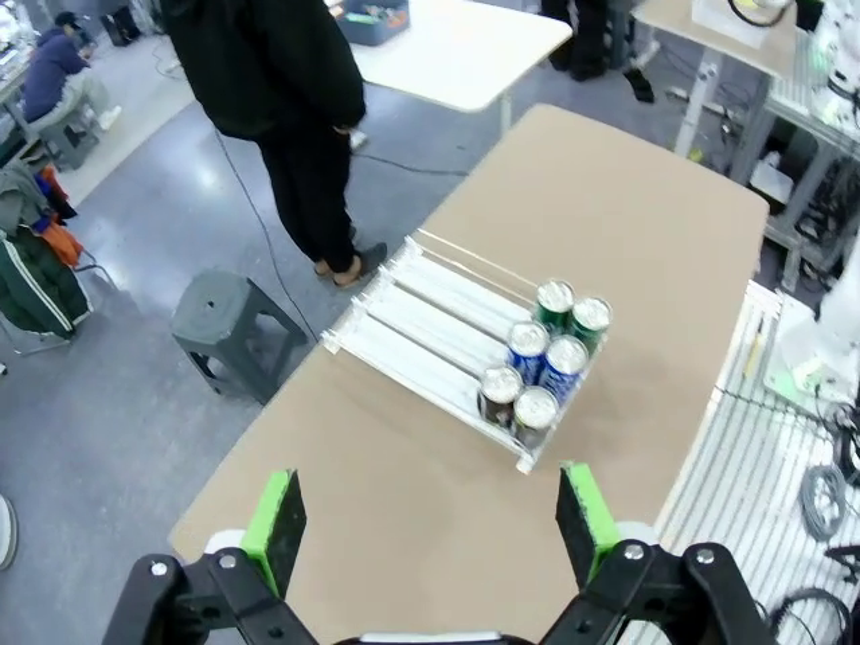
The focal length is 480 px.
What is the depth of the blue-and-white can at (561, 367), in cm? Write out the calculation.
Real size ≈ 4.7 cm
Endpoints: (545, 359), (579, 376)
Apparent size = sqrt((579 - 545)^2 + (376 - 359)^2) = 38 px
Depth = focal length * real size / apparent size = 480 * 4.7 / 38 = 59.4 cm
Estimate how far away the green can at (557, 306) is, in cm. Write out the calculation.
Real size ≈ 4.6 cm
Endpoints: (537, 303), (571, 309)
Apparent size = sqrt((571 - 537)^2 + (309 - 303)^2) = 35 px
Depth = focal length * real size / apparent size = 480 * 4.6 / 35 = 63.1 cm
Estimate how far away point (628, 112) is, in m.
2.387
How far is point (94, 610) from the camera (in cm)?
130.3
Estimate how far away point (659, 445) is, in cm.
65.0
